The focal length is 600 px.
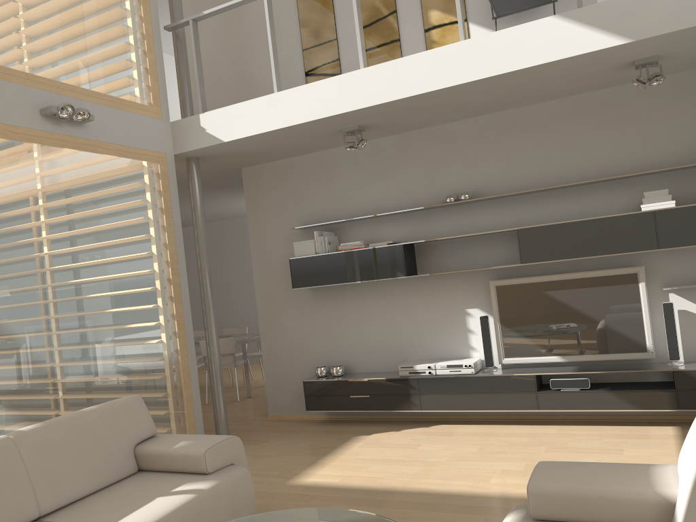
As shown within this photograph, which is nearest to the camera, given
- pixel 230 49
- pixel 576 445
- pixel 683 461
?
pixel 683 461

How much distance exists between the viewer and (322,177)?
606cm

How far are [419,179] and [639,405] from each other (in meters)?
2.64

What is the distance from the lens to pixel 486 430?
200 inches

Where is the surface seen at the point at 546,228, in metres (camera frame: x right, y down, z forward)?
(1.59, -0.27, 4.85)

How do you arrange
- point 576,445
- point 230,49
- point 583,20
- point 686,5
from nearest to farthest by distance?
point 686,5
point 583,20
point 576,445
point 230,49

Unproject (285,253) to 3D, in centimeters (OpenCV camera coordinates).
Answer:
(-65, -7, 628)

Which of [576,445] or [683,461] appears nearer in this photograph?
[683,461]

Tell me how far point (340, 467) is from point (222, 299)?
7268mm

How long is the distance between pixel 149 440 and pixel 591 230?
353 cm

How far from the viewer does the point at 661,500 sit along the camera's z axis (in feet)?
6.86

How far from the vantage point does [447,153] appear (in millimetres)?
5493

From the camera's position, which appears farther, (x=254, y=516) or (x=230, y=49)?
(x=230, y=49)

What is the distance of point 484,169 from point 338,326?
82.0 inches

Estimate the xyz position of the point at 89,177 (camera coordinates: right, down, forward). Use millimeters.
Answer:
(-1976, -641, 4604)

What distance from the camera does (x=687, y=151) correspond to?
15.3 ft

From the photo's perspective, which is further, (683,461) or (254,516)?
(254,516)

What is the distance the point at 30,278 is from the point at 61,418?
1.22 meters

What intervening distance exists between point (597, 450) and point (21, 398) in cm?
392

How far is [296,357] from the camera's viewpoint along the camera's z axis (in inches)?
247

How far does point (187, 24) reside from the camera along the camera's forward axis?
5507mm

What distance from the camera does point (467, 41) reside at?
4.27m

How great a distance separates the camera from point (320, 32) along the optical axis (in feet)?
19.7
